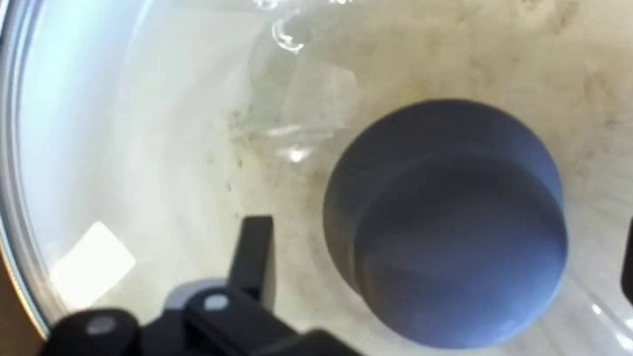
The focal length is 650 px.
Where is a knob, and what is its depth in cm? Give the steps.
Pixel: (456, 230)
Endpoints: (369, 126), (536, 317)
Span in pixels = sqrt((536 - 369)^2 + (317 - 126)^2) = 254 px
Physical span: about 6.3 cm
Distance from the camera = focal length * physical span / span in pixels = 650 * 6.3 / 254 = 16.1 cm
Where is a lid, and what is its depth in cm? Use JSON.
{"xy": [433, 36], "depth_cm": 25.8}
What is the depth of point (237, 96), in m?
0.27
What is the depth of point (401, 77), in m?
0.26
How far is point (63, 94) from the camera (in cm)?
21.1
